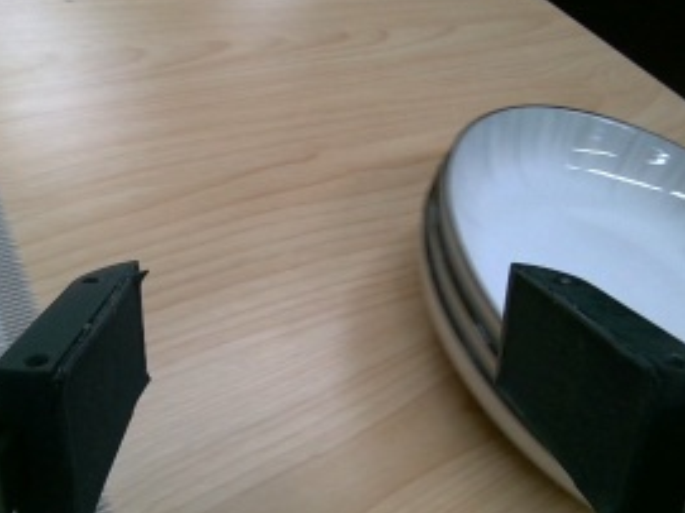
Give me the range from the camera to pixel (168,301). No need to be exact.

0.18 metres

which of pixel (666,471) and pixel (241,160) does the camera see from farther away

Pixel (241,160)

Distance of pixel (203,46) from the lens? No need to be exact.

0.29 metres

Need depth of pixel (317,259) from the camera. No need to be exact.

0.22 metres

